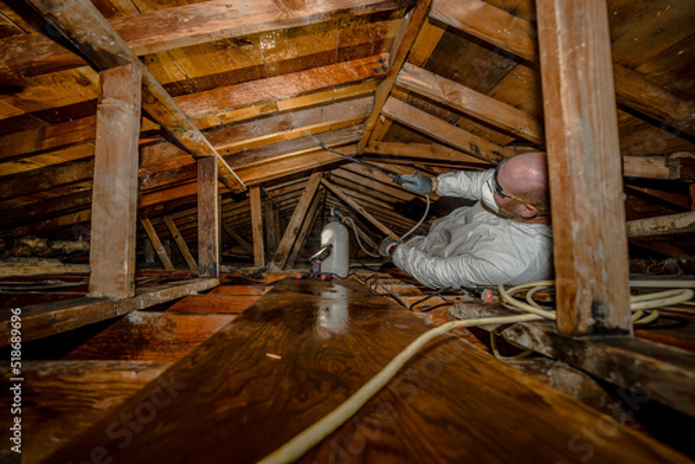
Operator: Counting whichever dimension is longest, which is bigger, the wooden beam at (114, 184) or the white spray container at (338, 249)?
Robot: wooden beam
Operator: The white spray container at (338, 249): how wide in metres?
Robot: 0.19
Operator: I want to know how far the white spray container at (338, 249) is from the camera. (Unit: metres)
Robot: 2.15
Operator: If you stretched a string from the white spray container at (338, 249) straight to the wooden beam at (114, 184), how long would it be in metres?
Robot: 1.37
Operator: From this photo, how wide is the wooden beam at (114, 184) in metres?
Robot: 0.13
Operator: Camera-to-wooden beam at (114, 184) range in metres?
Robot: 0.97
